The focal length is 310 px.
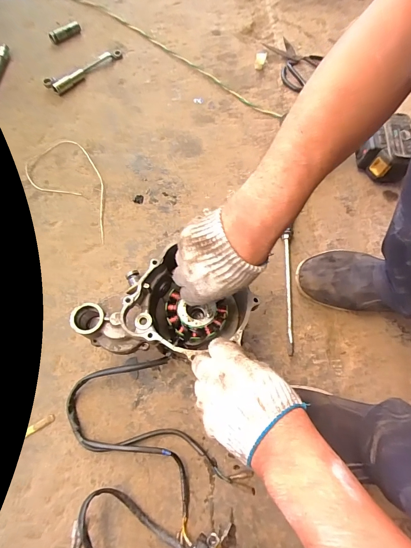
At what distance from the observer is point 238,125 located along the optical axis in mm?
669

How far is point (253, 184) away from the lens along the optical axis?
0.316 metres

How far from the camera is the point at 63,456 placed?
1.314 feet

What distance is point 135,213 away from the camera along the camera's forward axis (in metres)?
0.556

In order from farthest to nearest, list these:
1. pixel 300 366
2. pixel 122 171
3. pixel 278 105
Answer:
pixel 278 105
pixel 122 171
pixel 300 366

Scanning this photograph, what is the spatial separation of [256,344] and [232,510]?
21.1 cm

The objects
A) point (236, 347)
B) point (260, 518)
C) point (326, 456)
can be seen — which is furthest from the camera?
point (260, 518)

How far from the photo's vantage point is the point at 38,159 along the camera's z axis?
595 millimetres

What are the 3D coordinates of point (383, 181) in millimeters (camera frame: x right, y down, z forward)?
(359, -187, 622)

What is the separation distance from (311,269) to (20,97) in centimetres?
69.9

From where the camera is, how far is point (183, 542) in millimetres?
360

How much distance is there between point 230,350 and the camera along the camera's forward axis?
1.038 ft

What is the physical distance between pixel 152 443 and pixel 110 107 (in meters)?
0.651

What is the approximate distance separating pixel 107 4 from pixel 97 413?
95.8 cm

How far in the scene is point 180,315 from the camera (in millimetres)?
429

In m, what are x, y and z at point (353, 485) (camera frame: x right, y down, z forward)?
(0.110, 0.157, 0.228)

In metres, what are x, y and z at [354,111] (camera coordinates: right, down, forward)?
(0.136, -0.148, 0.282)

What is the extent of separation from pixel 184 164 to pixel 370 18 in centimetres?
38.7

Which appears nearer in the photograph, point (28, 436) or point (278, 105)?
point (28, 436)

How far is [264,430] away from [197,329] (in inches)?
6.88

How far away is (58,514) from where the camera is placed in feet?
1.234

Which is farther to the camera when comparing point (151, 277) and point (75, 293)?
point (75, 293)
